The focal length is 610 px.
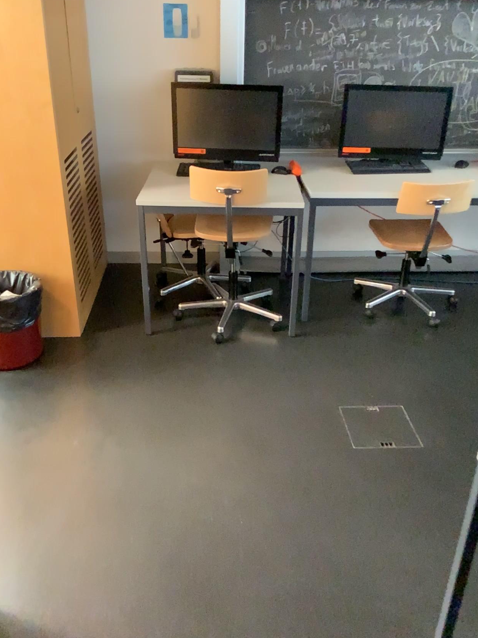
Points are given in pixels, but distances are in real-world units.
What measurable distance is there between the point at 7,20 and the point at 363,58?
196cm

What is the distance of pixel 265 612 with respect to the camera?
174cm

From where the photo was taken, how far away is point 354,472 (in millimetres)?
2280

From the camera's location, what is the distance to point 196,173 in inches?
116

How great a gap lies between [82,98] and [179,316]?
1259mm

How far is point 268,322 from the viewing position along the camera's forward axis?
330 centimetres

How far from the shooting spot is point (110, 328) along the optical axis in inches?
129

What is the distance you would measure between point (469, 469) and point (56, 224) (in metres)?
2.08

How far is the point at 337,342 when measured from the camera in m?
3.19

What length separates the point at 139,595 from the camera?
1.79 meters

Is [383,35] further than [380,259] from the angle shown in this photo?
No

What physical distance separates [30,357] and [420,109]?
96.1 inches

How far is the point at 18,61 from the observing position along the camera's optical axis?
2577 mm

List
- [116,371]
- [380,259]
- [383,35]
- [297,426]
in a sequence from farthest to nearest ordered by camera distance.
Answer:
[380,259]
[383,35]
[116,371]
[297,426]

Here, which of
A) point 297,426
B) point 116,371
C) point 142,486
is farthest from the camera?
point 116,371

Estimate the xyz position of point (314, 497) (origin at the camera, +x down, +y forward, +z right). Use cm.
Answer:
(63, 216, 27)

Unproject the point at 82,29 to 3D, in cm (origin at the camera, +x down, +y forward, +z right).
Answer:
(-154, 324, -84)

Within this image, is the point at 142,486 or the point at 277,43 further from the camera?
the point at 277,43

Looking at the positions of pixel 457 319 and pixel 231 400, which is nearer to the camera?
pixel 231 400

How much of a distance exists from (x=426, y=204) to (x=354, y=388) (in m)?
1.05

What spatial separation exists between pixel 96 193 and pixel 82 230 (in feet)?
1.17

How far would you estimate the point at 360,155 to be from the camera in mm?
3463

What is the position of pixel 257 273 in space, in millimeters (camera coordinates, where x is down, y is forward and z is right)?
(-292, 3934, 118)
